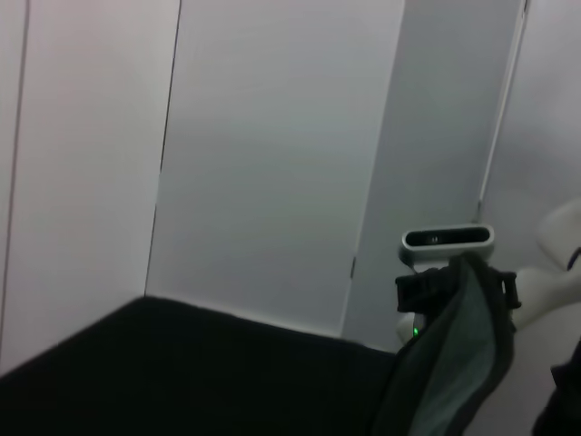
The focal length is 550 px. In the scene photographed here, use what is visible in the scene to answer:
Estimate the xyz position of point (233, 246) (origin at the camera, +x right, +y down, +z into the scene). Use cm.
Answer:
(-9.3, 4.8, 101.4)

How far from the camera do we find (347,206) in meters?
0.99

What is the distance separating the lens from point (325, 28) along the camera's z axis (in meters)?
0.93

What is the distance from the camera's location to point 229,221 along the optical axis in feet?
3.29

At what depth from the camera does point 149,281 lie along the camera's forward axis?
103.7 cm

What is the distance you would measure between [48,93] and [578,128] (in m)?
0.84

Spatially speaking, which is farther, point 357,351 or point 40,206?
point 357,351

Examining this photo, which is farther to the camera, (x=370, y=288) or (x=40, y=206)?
(x=370, y=288)

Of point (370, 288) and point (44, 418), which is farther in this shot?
point (370, 288)

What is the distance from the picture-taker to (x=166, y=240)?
101.7cm

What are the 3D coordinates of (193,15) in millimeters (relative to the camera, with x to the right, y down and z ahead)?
(-151, -341, 928)

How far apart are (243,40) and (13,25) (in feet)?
1.34

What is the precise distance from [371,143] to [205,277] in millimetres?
391

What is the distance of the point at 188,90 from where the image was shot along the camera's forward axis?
954 millimetres

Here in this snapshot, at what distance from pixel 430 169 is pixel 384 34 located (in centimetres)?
25.1

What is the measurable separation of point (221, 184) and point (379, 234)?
0.31 metres

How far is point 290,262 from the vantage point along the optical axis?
1.02m

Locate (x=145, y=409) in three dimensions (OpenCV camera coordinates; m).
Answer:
(-0.169, 0.231, 0.680)

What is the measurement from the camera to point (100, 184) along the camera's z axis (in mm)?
823

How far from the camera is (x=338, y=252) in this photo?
101.3 centimetres

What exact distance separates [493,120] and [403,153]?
166 millimetres
